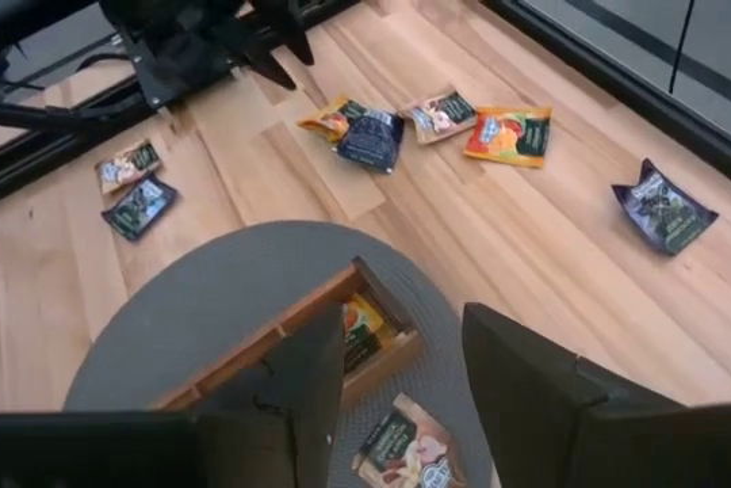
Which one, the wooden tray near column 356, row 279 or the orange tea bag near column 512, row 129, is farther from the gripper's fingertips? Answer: the orange tea bag
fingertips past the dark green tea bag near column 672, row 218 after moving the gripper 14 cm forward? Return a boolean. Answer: false
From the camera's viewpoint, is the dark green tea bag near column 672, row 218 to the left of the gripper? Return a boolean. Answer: false
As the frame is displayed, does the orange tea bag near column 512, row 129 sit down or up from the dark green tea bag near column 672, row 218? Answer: up
